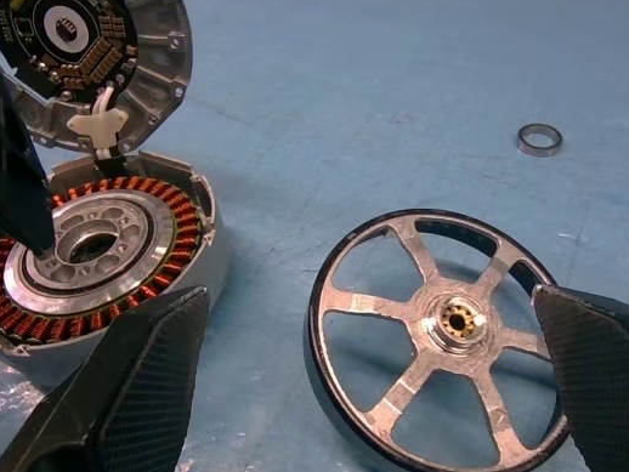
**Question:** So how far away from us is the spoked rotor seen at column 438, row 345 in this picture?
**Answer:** Around 0.145 meters.

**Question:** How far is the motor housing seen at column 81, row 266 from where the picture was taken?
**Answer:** Around 0.171 meters.

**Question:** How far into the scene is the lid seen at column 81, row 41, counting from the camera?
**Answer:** Around 0.179 meters.

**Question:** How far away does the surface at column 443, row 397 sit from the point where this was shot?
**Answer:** Around 0.165 meters.

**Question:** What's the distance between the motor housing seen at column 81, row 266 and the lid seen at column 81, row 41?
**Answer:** Around 0.084 meters.

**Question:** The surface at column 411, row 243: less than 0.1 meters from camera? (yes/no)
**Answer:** No.

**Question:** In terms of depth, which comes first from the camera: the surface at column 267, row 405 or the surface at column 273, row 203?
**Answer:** The surface at column 267, row 405.

